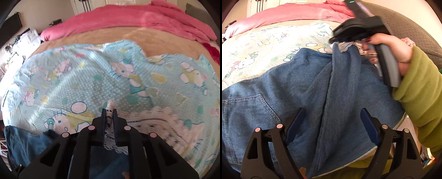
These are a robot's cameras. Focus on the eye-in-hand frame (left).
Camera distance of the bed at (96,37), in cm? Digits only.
34.2
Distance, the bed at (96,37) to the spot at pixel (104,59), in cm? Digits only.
21.6
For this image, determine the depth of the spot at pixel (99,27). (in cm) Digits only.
41.6
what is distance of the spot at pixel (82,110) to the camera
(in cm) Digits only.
14.8
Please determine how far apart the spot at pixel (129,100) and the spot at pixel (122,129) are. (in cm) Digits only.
7.9
